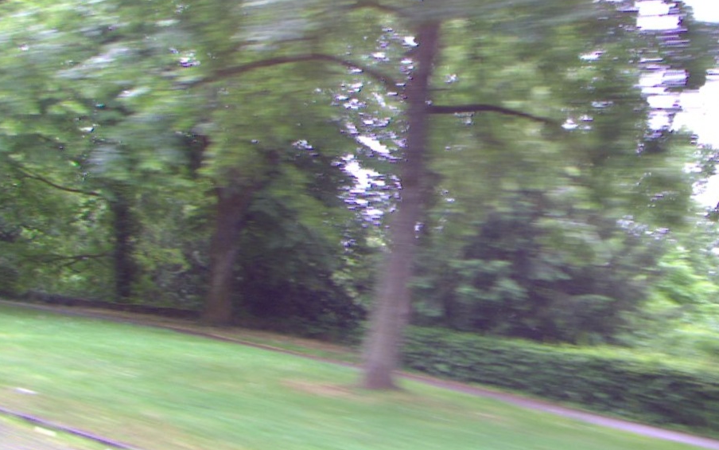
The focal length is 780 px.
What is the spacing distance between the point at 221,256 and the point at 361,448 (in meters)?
19.0

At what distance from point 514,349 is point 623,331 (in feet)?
9.59

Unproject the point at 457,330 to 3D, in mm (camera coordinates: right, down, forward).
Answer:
(2500, 2541, 19763)

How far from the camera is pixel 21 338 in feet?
45.0

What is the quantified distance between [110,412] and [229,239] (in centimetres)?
1773

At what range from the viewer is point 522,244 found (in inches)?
716

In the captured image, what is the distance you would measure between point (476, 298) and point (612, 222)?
362 cm

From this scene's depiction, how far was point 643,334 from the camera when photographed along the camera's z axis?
17.1 meters

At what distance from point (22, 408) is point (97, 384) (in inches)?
53.0

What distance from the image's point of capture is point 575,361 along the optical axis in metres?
16.2

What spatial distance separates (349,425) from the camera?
8043mm

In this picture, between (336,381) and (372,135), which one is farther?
(372,135)

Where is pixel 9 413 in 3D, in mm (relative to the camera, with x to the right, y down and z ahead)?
(-3164, 1696, 7765)

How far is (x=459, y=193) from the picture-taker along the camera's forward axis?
14.6 m

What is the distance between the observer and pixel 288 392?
399 inches

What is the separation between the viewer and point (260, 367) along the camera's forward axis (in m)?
13.3

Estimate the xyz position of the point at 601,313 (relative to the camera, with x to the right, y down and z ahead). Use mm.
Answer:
(5993, 2056, 18764)

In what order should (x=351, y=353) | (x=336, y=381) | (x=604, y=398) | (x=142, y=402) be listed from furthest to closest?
(x=351, y=353) → (x=604, y=398) → (x=336, y=381) → (x=142, y=402)

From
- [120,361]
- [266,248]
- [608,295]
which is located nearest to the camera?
[120,361]

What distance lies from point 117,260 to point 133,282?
118cm

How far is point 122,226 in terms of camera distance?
105 feet

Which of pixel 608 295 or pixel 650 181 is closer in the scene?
pixel 650 181

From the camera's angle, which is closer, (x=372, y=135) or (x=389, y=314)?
(x=389, y=314)
